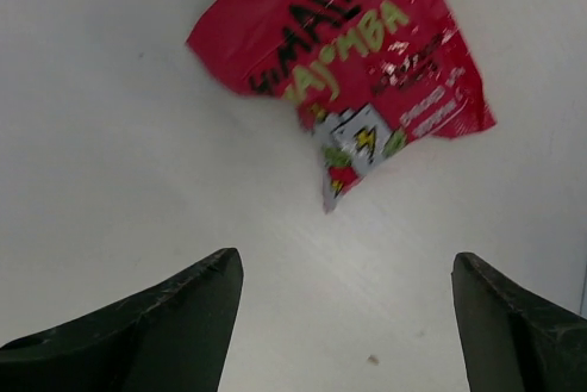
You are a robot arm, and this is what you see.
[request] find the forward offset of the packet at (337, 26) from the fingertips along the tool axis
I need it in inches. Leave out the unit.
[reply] 2.7
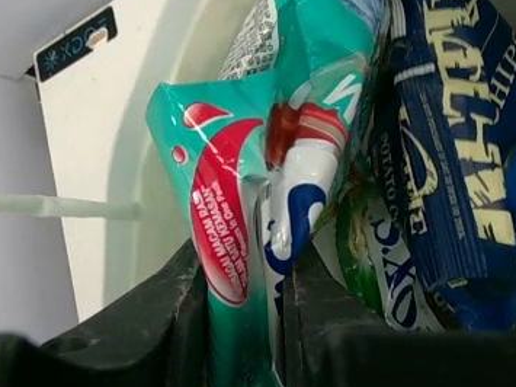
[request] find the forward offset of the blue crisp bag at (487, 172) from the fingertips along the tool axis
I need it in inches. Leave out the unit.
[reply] 1.3
